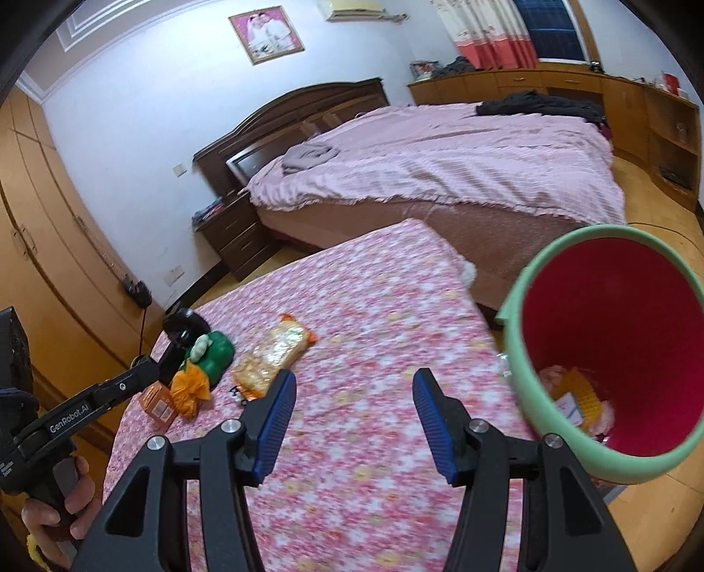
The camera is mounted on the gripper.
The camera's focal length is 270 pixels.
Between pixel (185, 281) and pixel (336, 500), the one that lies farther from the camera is pixel (185, 281).
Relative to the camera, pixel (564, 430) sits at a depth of 11 cm.
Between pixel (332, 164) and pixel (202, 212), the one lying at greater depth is pixel (202, 212).
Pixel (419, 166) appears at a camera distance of 72 cm.
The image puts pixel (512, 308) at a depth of 20 cm.
